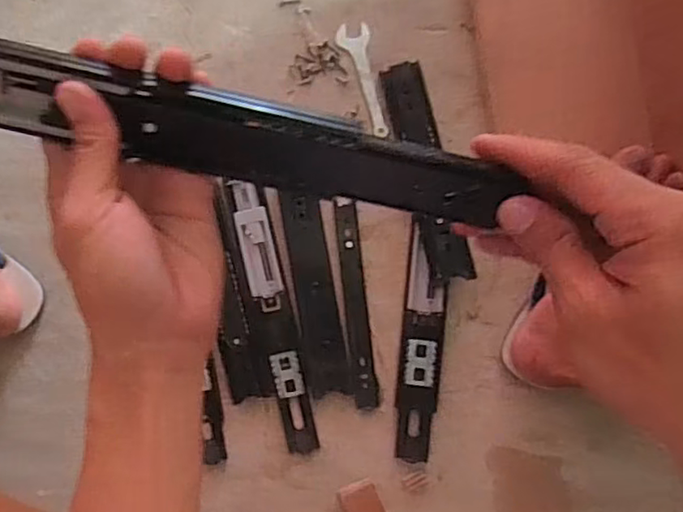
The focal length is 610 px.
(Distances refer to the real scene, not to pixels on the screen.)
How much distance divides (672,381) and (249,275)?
0.479m

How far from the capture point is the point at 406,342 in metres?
0.676

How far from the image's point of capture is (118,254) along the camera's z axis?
25.0 centimetres

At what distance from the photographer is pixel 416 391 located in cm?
66.9

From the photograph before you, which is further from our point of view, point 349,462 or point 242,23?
point 242,23

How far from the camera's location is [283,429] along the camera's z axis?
25.95 inches

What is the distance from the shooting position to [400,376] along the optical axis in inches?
26.52

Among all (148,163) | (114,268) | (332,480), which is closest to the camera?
(114,268)

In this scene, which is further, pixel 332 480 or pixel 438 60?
pixel 438 60

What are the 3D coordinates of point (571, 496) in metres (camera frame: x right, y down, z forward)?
(0.233, 0.252, 0.670)

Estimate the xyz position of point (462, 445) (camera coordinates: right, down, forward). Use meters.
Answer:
(0.126, 0.205, 0.675)

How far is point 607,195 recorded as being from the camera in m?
0.271

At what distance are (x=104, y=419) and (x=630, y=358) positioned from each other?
0.732 ft

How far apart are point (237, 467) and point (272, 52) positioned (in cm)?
47.7

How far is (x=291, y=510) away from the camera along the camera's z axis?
0.655m

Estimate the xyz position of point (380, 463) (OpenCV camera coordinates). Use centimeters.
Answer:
(3.9, 22.4, 65.8)

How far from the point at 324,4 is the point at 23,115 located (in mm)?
528

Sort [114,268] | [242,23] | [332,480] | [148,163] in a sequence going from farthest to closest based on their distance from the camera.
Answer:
1. [242,23]
2. [332,480]
3. [148,163]
4. [114,268]

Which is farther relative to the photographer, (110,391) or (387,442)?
(387,442)

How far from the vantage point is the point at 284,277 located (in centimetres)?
67.9

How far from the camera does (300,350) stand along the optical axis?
672 millimetres

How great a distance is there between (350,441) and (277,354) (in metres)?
0.123

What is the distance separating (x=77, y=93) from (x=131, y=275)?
0.269 ft
